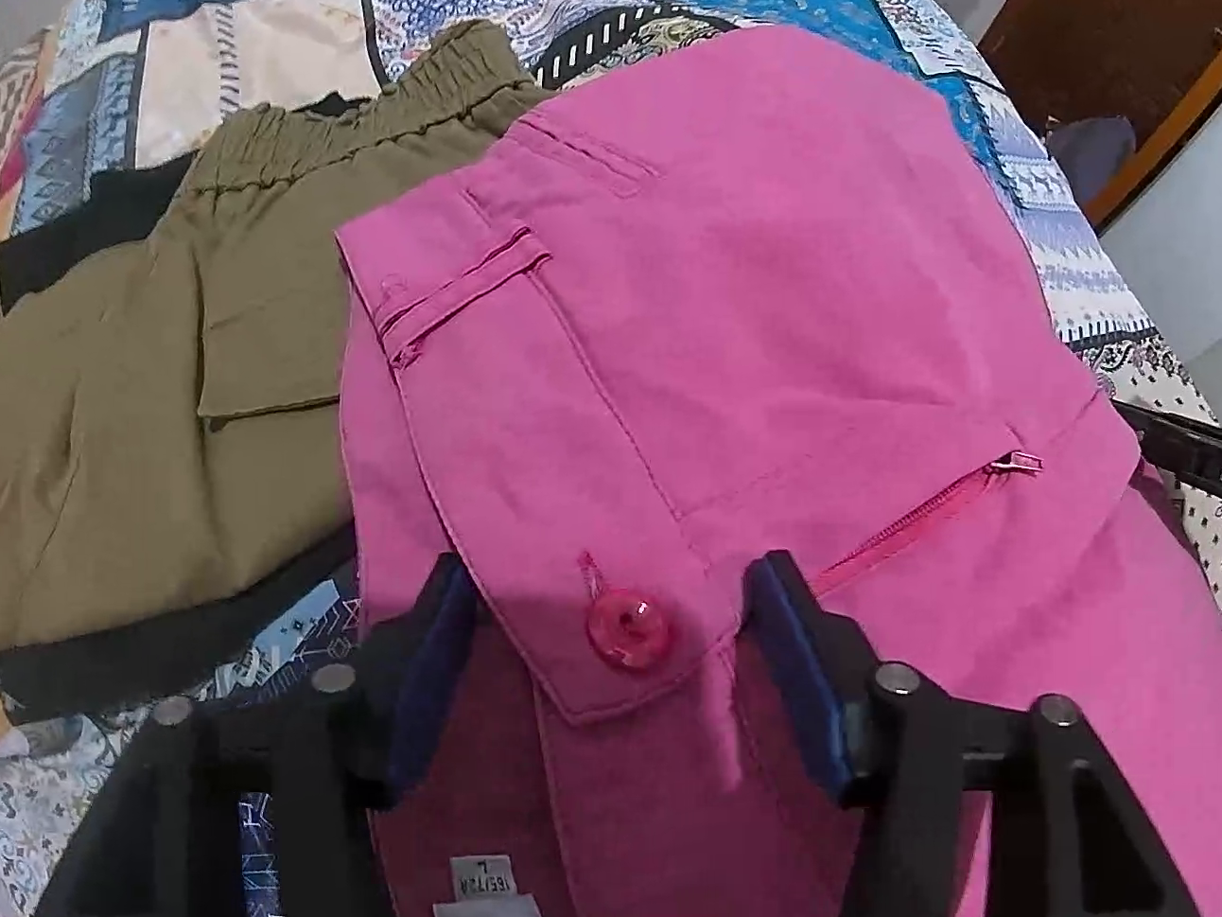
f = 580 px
Between the pink button at (x=625, y=626) and the dark garment at (x=158, y=657), the one more in the foreground is the pink button.
The estimated width of the pink button at (x=625, y=626) is 1.5 cm.
